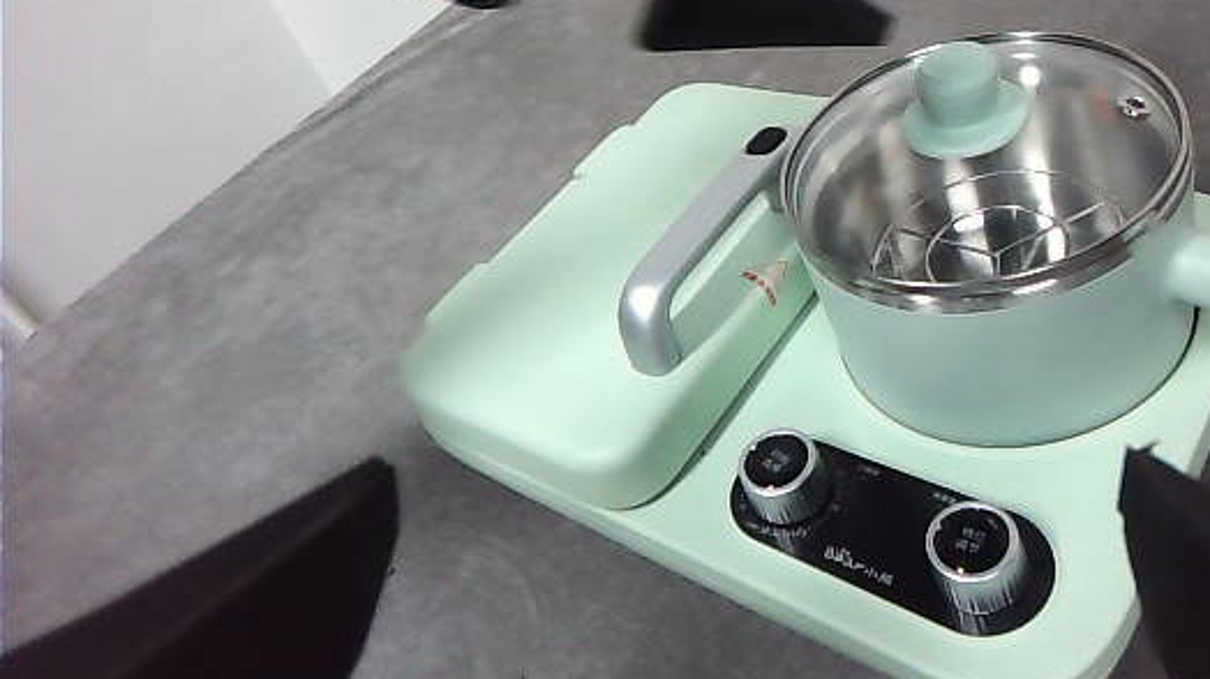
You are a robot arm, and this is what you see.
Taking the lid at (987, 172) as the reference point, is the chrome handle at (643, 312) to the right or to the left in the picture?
left
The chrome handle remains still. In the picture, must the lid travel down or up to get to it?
down
